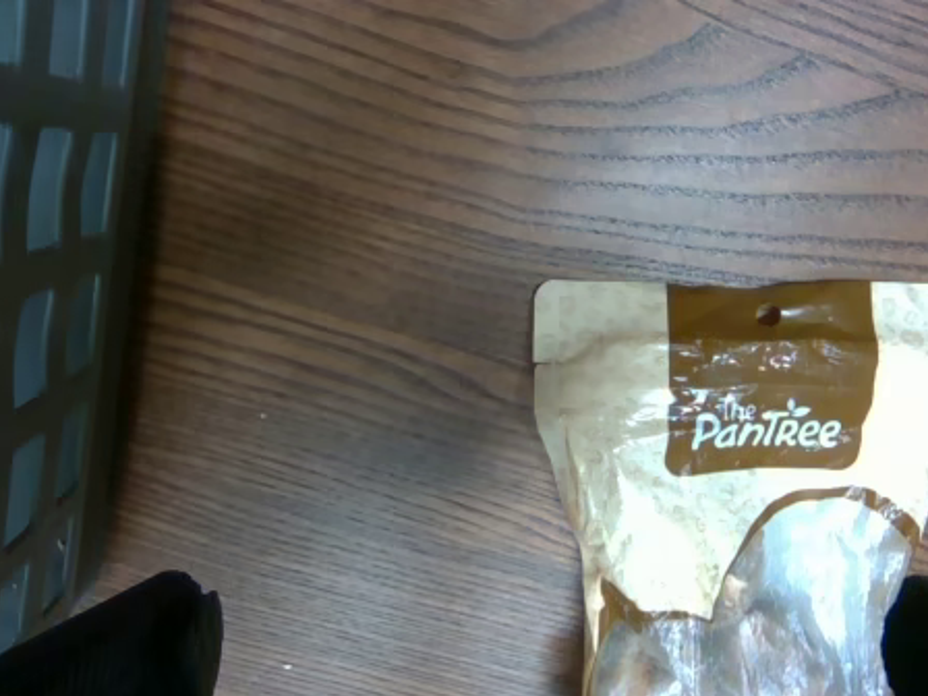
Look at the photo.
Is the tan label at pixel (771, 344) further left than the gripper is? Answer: no
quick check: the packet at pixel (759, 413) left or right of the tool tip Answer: right
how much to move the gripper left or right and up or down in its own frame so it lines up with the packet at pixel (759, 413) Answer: right: 7.5 cm; down: 3.5 cm
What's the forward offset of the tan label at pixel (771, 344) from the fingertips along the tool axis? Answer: 12.7 cm
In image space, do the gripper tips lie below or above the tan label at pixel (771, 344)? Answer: below
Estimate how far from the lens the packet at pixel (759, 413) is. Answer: 21.7 cm
